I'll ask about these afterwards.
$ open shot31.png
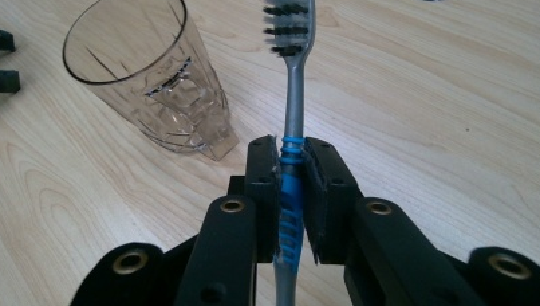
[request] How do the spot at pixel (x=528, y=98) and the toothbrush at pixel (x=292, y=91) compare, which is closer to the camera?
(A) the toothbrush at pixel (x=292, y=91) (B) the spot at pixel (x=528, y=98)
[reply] (A)
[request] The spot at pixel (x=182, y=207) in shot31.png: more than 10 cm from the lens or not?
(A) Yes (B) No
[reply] (A)
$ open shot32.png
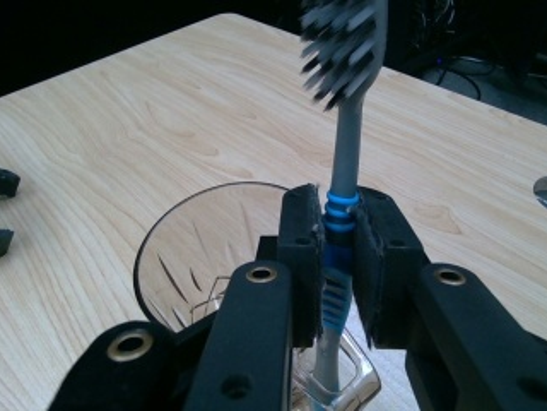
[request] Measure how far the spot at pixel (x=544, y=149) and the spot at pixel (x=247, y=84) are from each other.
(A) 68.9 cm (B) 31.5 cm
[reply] (B)
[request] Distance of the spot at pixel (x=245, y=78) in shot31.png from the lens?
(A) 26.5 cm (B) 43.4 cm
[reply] (A)
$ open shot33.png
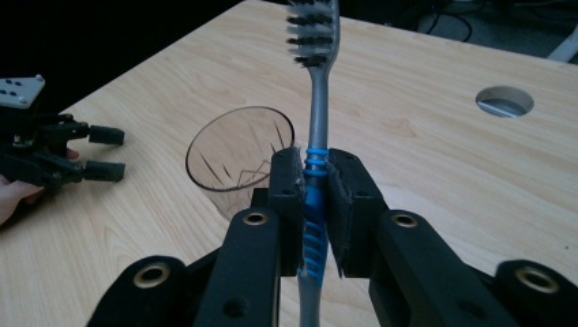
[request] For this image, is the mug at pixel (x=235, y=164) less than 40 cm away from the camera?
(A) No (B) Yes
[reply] (B)
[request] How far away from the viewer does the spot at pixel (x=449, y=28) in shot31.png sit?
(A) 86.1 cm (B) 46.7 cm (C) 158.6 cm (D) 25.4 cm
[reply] (D)
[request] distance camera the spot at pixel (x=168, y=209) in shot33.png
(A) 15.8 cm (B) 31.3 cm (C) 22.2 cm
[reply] (B)
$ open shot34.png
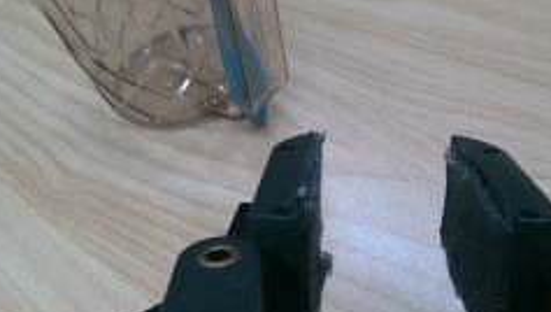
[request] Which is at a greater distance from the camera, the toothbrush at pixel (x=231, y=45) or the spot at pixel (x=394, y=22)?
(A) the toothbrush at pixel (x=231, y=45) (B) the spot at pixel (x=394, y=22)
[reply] (B)
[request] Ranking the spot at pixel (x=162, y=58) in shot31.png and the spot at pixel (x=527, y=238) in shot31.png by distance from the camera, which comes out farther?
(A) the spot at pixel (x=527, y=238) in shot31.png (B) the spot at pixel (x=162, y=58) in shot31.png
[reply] (A)
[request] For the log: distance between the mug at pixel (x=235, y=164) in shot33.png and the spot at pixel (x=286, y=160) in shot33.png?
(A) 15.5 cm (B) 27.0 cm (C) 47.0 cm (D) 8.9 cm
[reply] (A)
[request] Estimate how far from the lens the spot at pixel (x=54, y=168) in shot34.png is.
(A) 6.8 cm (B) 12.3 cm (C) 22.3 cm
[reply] (C)
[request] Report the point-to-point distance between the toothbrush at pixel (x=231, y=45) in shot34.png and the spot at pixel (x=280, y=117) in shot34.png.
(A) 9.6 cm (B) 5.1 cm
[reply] (B)
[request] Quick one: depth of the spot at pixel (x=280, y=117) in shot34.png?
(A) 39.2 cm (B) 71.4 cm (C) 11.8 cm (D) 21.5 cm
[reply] (D)
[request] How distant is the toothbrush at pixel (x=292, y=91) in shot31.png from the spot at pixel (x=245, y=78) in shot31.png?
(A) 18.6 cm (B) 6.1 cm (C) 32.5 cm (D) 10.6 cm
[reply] (A)
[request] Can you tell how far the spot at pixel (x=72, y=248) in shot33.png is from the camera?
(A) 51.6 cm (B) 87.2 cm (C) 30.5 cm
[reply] (C)
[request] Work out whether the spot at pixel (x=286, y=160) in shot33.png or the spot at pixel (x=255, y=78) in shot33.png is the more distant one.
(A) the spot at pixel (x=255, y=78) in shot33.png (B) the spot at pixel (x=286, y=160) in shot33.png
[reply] (A)
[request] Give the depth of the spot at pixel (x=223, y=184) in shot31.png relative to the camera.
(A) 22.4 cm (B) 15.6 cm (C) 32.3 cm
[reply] (A)
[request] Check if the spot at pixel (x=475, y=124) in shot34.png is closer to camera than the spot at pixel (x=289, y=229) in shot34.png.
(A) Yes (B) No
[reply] (B)
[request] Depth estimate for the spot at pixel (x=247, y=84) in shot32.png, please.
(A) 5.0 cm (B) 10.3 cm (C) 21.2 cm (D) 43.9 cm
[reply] (D)
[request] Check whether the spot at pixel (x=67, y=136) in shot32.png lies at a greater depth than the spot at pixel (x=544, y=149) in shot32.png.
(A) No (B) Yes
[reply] (B)
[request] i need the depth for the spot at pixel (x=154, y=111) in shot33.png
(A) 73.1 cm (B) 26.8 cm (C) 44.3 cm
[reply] (C)
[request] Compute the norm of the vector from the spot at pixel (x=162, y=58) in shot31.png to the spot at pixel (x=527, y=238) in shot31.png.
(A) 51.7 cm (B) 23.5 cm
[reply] (B)
